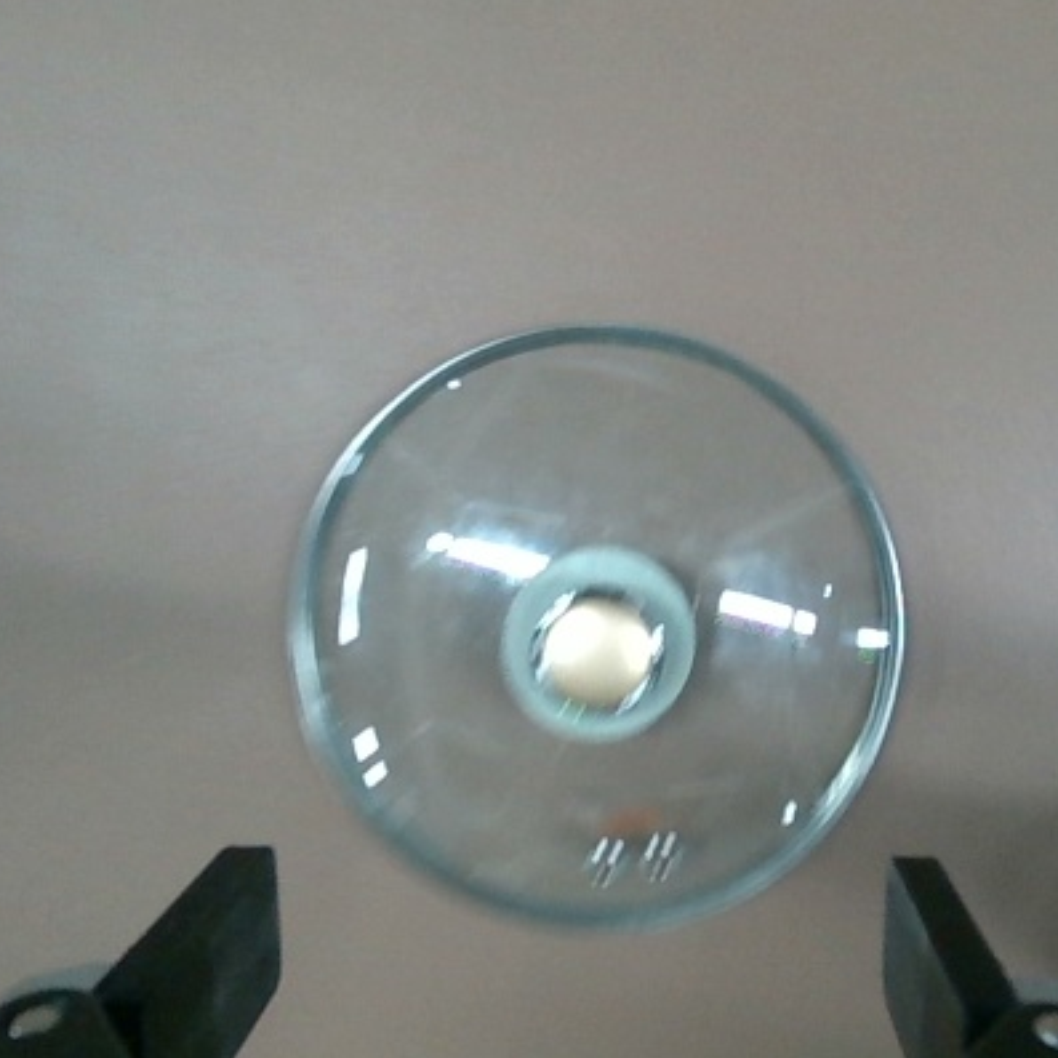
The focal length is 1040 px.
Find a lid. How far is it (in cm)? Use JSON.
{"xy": [414, 672], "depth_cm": 40.4}
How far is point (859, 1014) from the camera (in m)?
0.414
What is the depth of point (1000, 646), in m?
0.412
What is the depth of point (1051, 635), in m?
0.412
